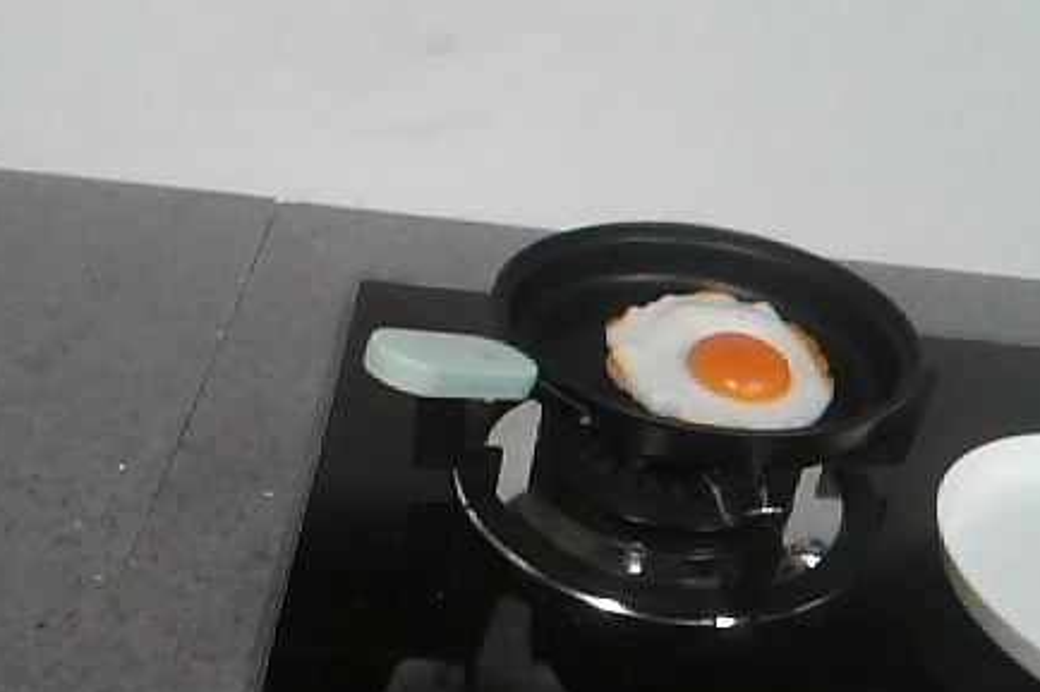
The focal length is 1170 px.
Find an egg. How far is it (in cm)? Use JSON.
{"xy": [710, 357], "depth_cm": 45.3}
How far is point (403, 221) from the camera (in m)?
0.712
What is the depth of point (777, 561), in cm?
45.2
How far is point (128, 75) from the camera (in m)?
0.681
